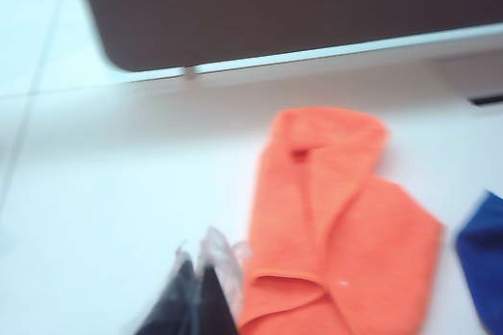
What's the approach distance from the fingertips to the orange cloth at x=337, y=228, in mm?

208

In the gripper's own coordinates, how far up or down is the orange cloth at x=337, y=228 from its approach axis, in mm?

down: 190

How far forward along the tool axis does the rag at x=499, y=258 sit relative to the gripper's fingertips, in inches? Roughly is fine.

7

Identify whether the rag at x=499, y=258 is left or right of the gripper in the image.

right

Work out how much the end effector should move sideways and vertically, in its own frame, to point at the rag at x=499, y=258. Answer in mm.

right: 219, then down: 201

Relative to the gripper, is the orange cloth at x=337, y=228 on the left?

no

